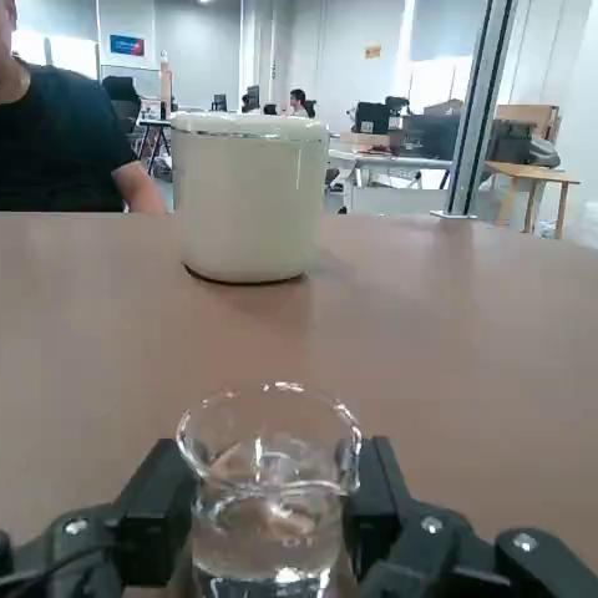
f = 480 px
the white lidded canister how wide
0.129 m
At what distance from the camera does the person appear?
1.012 m
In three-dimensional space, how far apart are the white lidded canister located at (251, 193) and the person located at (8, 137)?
0.896 m
